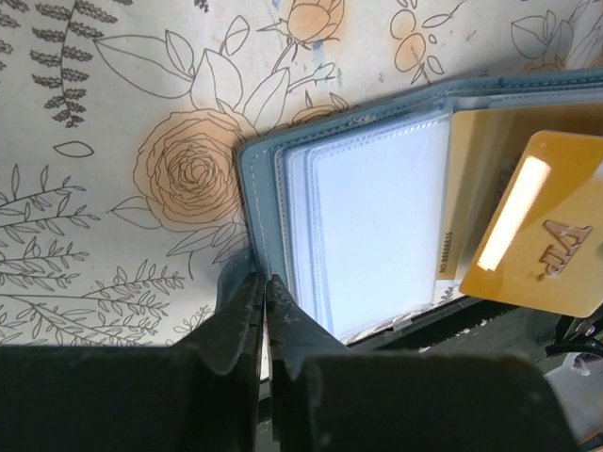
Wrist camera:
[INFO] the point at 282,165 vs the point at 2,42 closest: the point at 2,42
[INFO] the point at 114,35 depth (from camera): 95 mm
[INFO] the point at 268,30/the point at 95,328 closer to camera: the point at 268,30
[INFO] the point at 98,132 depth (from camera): 103 mm
